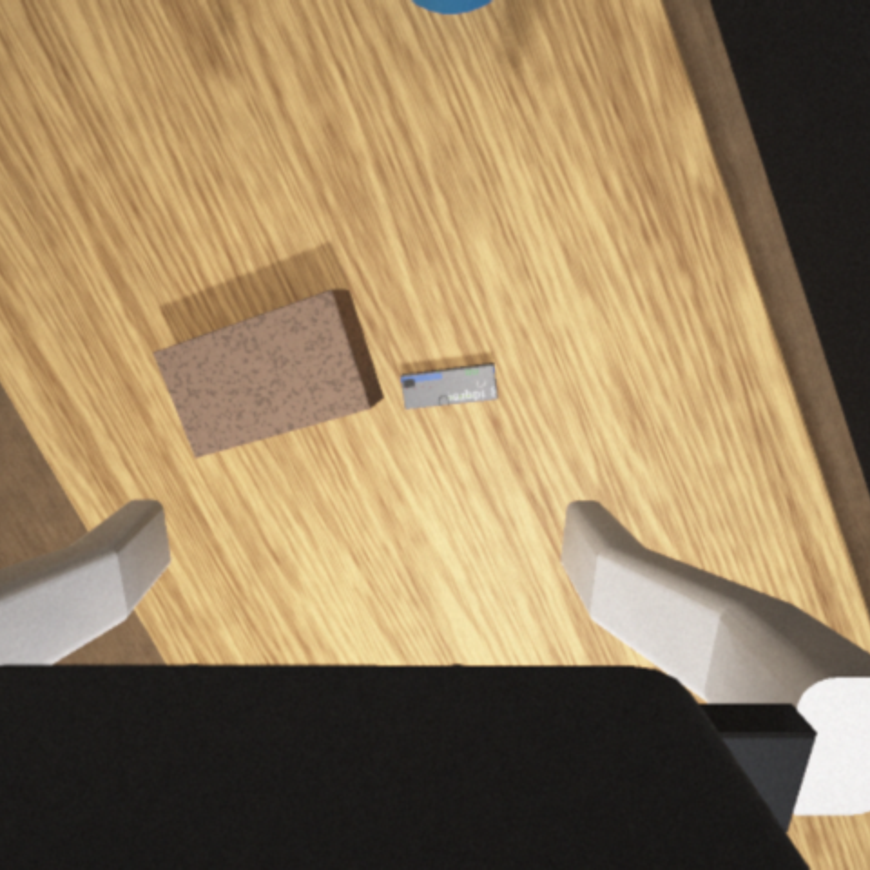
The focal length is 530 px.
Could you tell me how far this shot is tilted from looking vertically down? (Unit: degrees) 17
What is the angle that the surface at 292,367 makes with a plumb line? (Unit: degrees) 90
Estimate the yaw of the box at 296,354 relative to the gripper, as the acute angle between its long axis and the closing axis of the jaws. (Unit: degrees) 18
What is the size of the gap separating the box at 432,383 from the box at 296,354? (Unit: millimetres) 15
